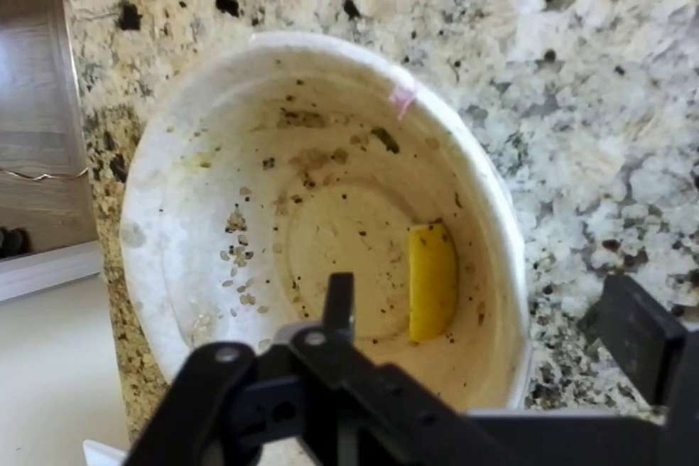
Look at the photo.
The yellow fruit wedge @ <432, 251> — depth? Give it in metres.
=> About 0.231 metres
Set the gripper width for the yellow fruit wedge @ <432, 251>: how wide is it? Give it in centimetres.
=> About 2.2 centimetres
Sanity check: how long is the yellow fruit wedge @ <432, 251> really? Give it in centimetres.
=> About 5.3 centimetres
